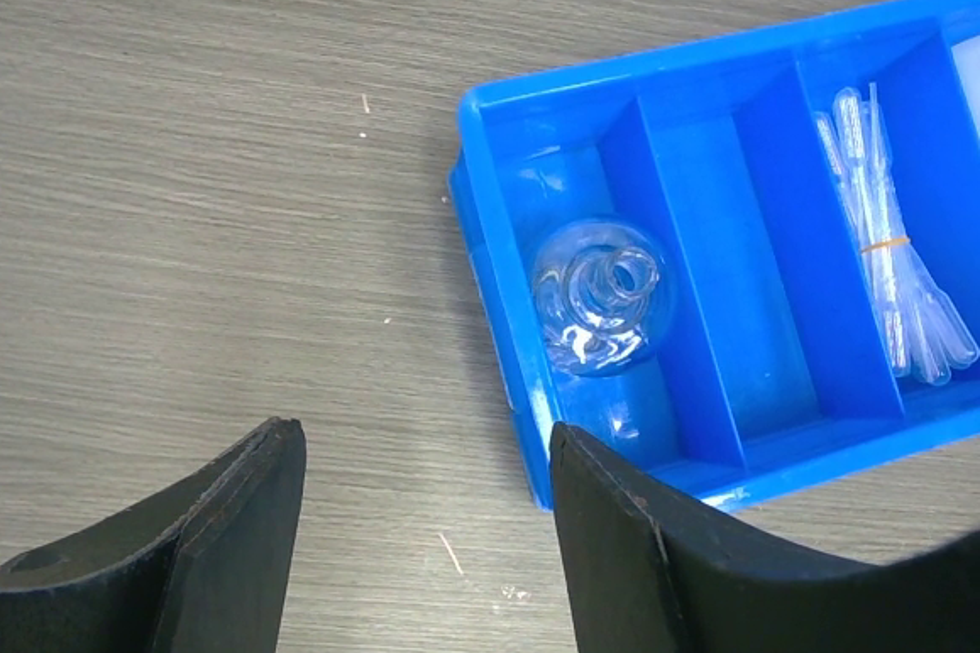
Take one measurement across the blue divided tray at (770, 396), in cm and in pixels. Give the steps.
True size: about 19.5 cm
Edge pixels: (705, 41), (797, 488)
Size in pixels = sqrt((797 - 705)^2 + (488 - 41)^2) = 456 px
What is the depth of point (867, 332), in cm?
32.1
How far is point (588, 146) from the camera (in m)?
0.36
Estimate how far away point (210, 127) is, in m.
0.35
